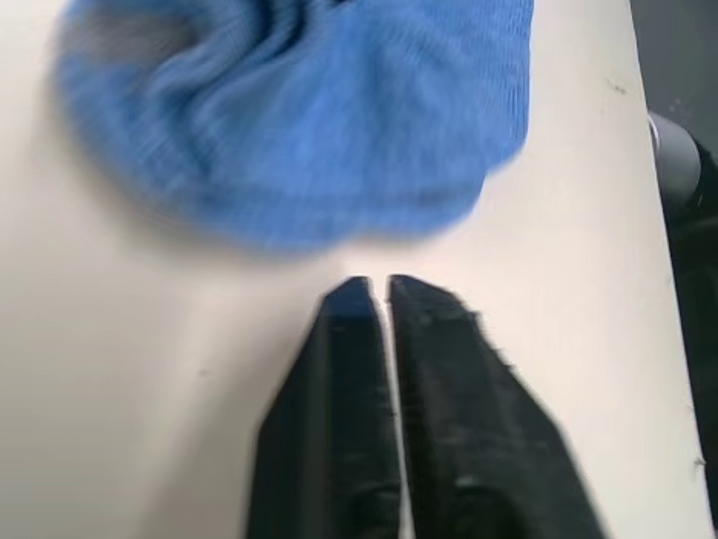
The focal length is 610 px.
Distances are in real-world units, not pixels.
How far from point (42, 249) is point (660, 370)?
0.14m

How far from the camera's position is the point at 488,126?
14.3 centimetres

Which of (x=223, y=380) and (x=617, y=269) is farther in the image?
(x=617, y=269)

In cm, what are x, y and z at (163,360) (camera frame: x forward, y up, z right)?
(10.6, -1.6, -3.5)

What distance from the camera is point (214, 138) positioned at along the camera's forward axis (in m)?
0.10

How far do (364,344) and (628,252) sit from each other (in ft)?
0.36

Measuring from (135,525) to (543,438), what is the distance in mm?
65

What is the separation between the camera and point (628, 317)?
151 millimetres

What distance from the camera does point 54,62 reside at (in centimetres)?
12.3

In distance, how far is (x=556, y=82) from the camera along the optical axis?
18.5cm

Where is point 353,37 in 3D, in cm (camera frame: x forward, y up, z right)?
(13.4, 5.2, -0.1)

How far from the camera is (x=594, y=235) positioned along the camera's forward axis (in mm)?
159

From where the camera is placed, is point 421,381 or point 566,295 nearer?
point 421,381

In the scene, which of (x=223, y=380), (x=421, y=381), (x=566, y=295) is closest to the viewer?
(x=421, y=381)

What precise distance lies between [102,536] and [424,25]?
12.3 cm

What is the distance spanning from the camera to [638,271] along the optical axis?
6.29 inches

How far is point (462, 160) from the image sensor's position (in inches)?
5.28
